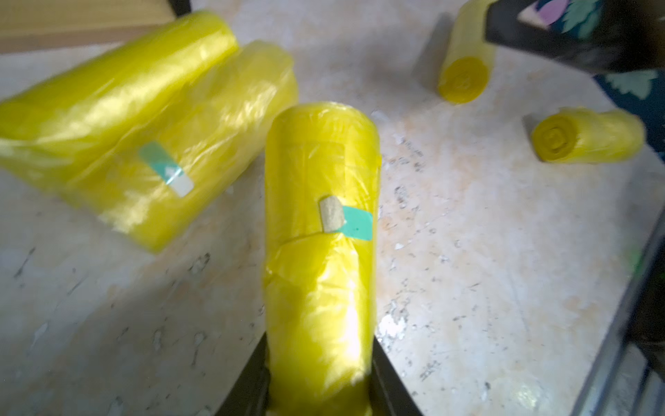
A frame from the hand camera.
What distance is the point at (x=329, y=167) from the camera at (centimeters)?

~7.7 centimeters

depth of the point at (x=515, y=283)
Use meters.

~0.222 meters

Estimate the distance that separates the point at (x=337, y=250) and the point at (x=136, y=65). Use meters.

~0.158 meters

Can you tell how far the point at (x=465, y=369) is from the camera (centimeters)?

~18.1 centimeters

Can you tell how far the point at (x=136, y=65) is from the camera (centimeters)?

~13.5 centimeters

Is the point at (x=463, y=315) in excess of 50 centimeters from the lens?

no

